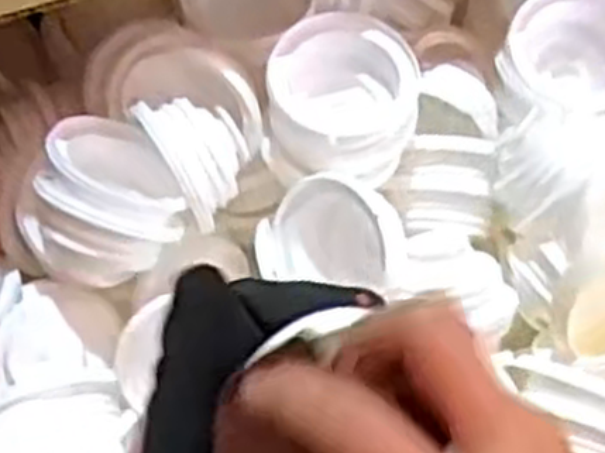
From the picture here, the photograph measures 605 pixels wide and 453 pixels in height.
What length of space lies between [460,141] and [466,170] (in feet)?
0.05

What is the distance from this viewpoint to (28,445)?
1.636 feet

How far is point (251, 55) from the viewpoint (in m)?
0.60

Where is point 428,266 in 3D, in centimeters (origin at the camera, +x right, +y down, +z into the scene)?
(6.1, 1.9, 54.8)

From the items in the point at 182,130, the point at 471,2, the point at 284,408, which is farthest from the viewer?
the point at 471,2

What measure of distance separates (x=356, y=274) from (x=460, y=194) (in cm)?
7.4

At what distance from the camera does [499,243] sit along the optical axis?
1.984ft

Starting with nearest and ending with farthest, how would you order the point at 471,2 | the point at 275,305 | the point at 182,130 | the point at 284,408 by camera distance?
the point at 284,408 → the point at 275,305 → the point at 182,130 → the point at 471,2

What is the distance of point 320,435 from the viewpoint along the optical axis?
0.28m

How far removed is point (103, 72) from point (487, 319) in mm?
237

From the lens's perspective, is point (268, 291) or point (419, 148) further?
point (419, 148)

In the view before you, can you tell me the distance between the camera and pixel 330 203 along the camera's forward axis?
0.56 m

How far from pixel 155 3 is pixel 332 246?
0.21m

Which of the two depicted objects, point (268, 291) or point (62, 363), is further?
point (62, 363)

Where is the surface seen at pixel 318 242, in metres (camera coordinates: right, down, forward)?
(0.008, 0.008, 0.568)

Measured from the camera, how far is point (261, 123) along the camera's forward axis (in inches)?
22.60

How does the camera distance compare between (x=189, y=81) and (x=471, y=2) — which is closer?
(x=189, y=81)

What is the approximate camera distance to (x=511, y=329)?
0.58 metres

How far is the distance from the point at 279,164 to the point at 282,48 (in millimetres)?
58

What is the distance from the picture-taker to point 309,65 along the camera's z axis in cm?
57.7

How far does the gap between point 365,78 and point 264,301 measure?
24.6 cm

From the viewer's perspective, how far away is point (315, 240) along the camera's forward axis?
0.57m

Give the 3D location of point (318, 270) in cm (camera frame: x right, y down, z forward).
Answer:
(0.8, 2.2, 57.0)
